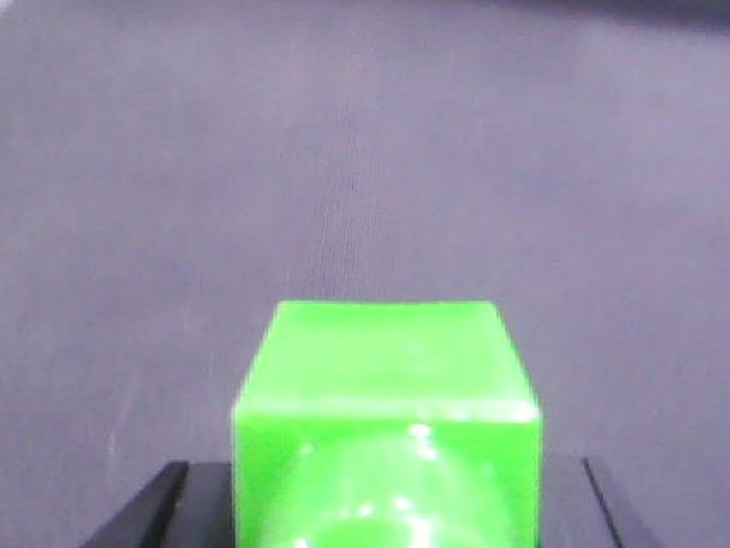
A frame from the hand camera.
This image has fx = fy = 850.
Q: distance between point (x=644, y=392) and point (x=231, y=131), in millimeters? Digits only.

333

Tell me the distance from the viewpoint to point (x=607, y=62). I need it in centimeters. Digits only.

76.5

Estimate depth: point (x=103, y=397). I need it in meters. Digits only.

0.401

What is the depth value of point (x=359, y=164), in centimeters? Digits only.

59.0

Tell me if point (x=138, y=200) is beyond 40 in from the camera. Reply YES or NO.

NO

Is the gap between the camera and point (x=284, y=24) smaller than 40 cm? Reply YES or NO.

NO

